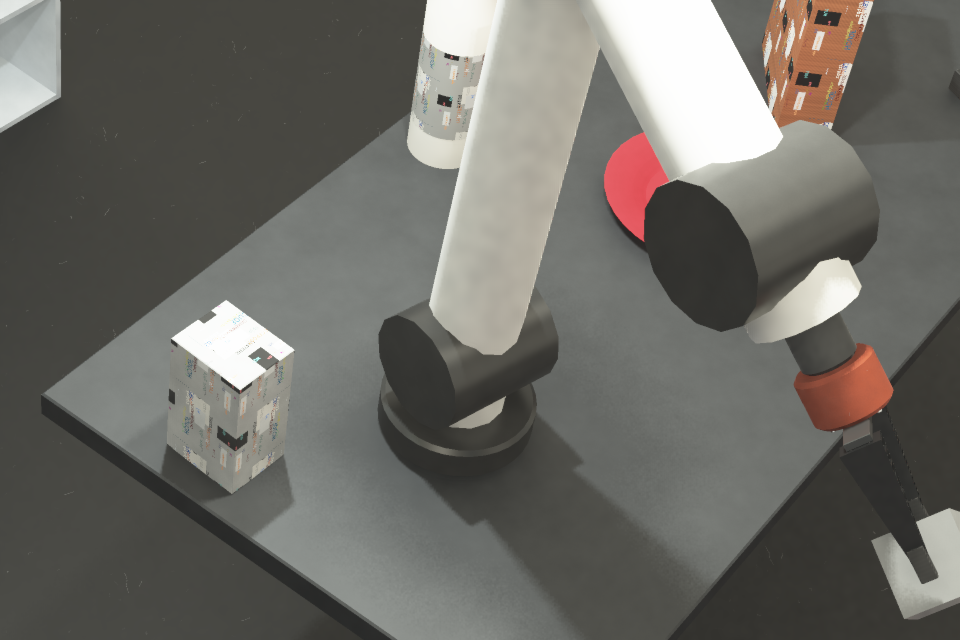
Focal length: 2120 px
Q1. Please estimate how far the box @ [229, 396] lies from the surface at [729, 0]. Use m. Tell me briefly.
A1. My estimate is 0.96 m.

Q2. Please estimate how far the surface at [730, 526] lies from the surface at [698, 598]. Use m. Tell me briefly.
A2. My estimate is 0.09 m.

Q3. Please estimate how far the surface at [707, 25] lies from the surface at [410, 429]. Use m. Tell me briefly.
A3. My estimate is 0.58 m.

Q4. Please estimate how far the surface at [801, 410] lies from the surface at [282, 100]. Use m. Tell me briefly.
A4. My estimate is 1.56 m.

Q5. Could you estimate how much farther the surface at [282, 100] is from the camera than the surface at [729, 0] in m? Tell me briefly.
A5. About 0.92 m.

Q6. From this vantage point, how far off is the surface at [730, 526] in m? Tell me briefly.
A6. The depth is 1.92 m.

